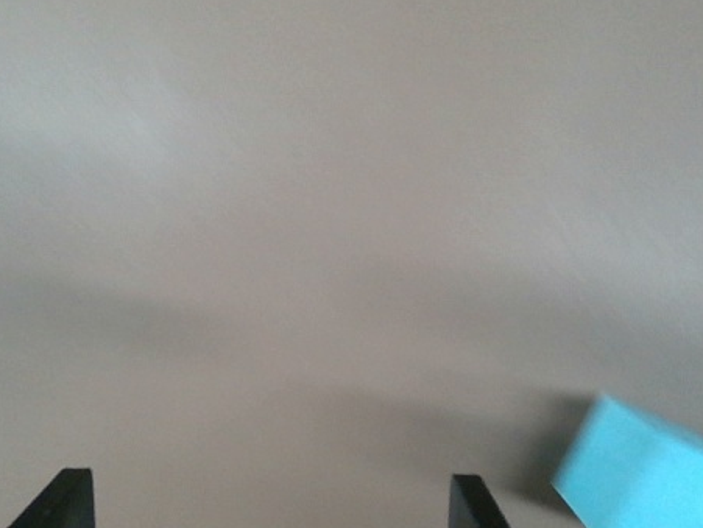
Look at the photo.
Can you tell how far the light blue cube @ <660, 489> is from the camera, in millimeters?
286
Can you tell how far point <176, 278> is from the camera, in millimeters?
333
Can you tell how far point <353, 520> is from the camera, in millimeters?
349
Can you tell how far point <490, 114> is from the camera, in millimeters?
330
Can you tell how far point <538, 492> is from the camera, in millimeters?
351
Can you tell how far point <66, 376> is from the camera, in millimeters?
336
